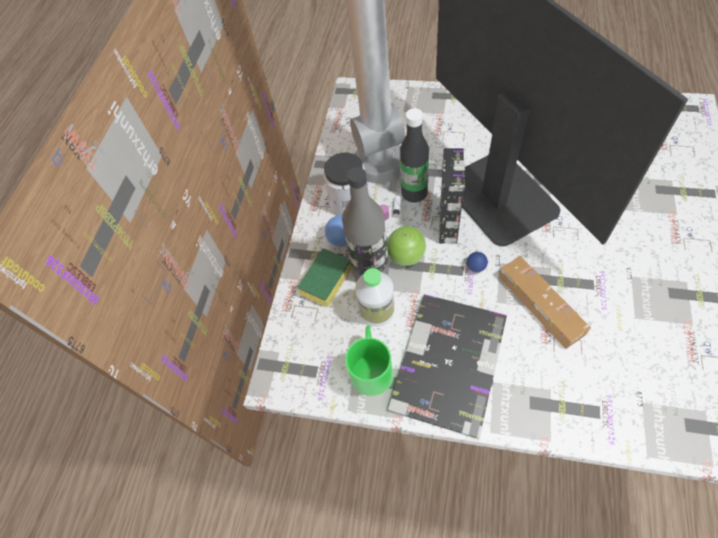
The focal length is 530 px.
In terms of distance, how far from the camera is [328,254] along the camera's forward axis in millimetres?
1075

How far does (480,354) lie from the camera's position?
3.160 feet

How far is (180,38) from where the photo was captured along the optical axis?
3.318 ft

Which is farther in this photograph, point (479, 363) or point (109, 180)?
point (479, 363)

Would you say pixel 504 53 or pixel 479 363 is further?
pixel 479 363

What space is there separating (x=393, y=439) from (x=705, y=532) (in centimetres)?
90.4

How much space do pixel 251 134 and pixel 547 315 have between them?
0.887 m

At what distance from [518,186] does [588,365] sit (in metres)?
0.414

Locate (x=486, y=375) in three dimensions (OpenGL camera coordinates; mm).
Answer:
(230, -191, -943)

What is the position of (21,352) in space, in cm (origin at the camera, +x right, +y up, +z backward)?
(-125.5, -31.3, -195.6)

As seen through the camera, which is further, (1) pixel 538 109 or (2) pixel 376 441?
(2) pixel 376 441

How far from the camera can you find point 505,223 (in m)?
1.102

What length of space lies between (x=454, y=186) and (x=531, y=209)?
0.262m

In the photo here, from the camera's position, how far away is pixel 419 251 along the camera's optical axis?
1.036 meters

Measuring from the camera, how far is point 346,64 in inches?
102.56

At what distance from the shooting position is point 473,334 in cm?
98.5

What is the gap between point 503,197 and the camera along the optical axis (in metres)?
1.097
